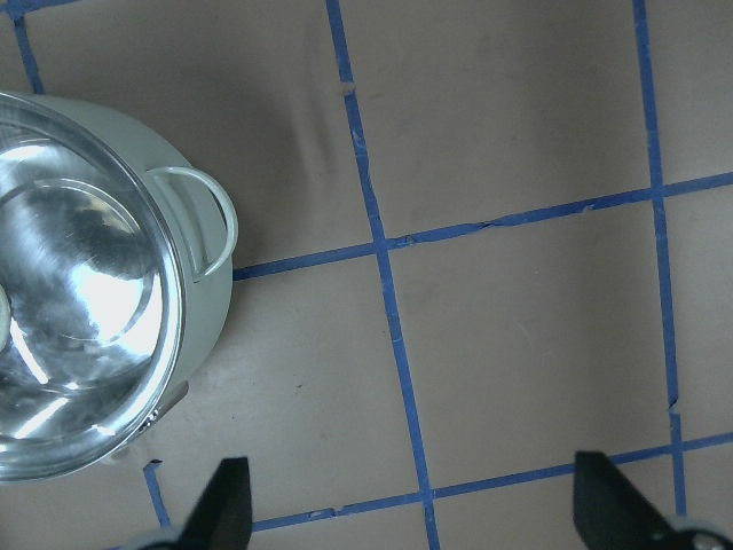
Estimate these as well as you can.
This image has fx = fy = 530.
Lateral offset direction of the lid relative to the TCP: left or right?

Left.

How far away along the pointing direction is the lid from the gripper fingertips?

Approximately 25.6 cm.

